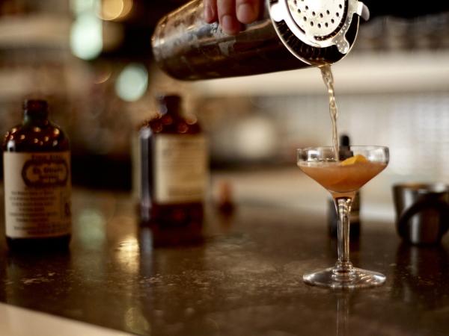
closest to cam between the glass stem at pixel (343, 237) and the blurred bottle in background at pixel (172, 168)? the glass stem
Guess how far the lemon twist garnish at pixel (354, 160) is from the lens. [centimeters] 86.4 centimeters
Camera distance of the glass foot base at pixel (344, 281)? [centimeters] 84.3 centimeters
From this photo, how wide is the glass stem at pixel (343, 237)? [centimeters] 1.1 centimeters
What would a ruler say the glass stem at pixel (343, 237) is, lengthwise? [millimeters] 78 millimeters
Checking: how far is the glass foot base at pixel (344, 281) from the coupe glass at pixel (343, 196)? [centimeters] 9.5 centimeters
